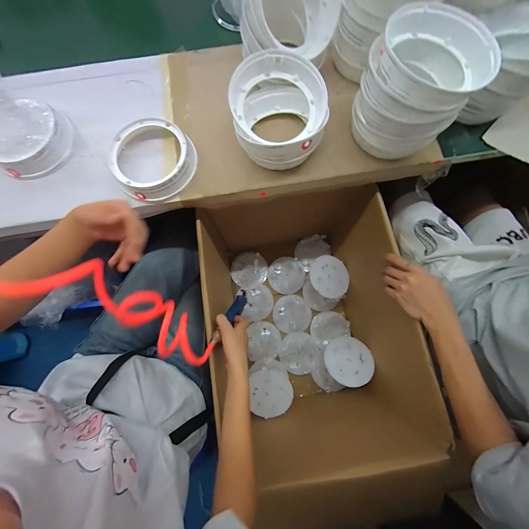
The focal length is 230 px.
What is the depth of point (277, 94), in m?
0.349
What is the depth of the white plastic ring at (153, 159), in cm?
42.1
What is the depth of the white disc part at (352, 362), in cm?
64.2
